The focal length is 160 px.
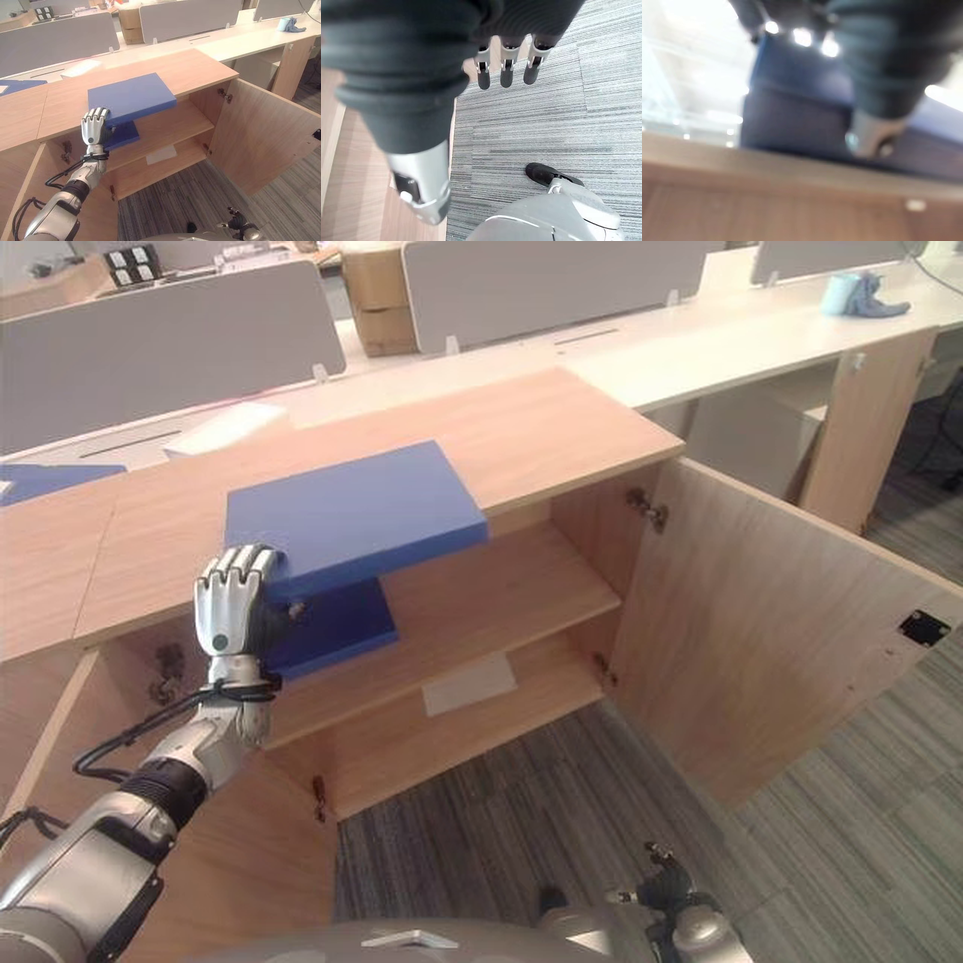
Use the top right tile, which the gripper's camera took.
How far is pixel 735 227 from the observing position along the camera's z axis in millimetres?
130

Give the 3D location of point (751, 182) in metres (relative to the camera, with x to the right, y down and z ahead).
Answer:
(-0.043, 0.041, 0.123)

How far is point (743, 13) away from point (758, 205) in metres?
0.143

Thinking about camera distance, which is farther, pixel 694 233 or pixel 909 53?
pixel 694 233

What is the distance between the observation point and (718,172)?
0.109 m

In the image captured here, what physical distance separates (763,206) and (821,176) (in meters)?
0.063

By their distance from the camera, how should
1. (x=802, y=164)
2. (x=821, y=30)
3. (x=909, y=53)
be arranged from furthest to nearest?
1. (x=802, y=164)
2. (x=821, y=30)
3. (x=909, y=53)

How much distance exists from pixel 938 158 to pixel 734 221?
0.200 metres

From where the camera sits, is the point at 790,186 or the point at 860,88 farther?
the point at 790,186

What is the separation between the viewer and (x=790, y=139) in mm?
139

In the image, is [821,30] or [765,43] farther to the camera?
[765,43]

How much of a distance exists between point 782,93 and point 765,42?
0.044 m

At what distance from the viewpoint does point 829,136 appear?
0.135 m

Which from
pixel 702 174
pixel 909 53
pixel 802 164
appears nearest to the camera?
pixel 909 53

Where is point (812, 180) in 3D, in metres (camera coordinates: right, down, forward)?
(0.006, 0.042, 0.130)

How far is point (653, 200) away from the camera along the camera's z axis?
0.387 ft

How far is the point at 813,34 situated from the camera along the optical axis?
9.1 cm

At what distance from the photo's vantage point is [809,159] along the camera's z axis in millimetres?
150

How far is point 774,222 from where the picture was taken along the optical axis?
0.142m

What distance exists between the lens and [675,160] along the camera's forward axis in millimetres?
103

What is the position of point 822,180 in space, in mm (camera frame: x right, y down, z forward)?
(14, 43, 133)

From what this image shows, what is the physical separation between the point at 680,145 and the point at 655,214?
0.056 meters

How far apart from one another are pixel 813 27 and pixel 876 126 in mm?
61
